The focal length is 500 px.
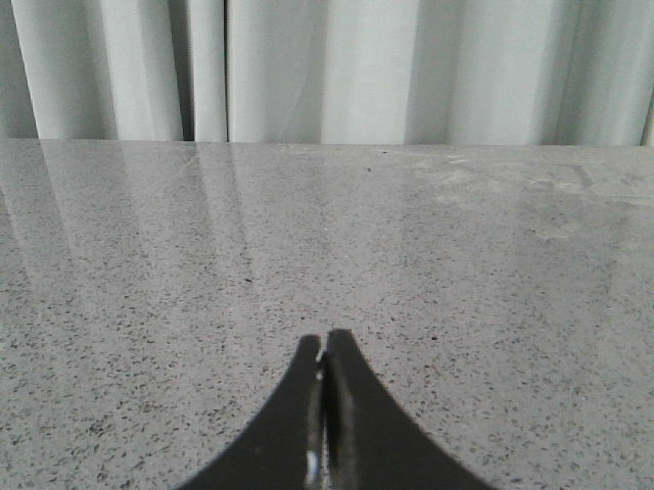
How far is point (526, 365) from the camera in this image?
9.88 inches

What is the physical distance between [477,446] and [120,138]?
0.628 m

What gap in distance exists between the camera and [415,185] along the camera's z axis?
1.665ft

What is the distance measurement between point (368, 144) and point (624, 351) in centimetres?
45.6

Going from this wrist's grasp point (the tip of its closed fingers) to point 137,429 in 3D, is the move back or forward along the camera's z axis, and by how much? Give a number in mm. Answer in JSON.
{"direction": "forward", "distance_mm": 98}

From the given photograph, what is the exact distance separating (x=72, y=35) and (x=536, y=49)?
0.578 meters

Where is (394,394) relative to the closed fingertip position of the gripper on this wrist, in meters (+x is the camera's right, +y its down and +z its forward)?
(0.030, 0.043, 0.117)

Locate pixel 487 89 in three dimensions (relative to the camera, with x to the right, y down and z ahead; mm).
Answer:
(208, -182, 641)

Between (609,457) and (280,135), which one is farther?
(280,135)

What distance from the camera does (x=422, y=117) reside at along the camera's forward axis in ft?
2.147

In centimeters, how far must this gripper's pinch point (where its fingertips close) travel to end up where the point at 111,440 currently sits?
13.9

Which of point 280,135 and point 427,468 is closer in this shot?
point 427,468

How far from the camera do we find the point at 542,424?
217mm

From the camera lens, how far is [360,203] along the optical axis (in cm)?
46.0

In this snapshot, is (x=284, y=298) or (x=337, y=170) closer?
(x=284, y=298)

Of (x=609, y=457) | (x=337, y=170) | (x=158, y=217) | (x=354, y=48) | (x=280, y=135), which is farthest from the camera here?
(x=280, y=135)

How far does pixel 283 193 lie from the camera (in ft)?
1.597

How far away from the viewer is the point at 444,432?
0.698ft

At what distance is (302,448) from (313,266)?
275 mm

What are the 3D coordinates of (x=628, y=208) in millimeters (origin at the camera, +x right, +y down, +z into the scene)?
(267, -21, 444)

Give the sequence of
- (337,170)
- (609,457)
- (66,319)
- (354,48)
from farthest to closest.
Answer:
(354,48) > (337,170) > (66,319) > (609,457)

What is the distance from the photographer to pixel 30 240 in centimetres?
38.6

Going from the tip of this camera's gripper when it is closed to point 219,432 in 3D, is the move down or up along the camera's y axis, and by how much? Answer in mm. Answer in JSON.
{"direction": "down", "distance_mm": 52}

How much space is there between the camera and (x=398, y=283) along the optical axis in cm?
32.5

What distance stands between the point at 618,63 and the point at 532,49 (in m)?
0.107

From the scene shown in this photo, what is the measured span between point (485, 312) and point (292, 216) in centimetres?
19.1

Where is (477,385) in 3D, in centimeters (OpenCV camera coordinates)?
(7.3, 7.2, 23.9)
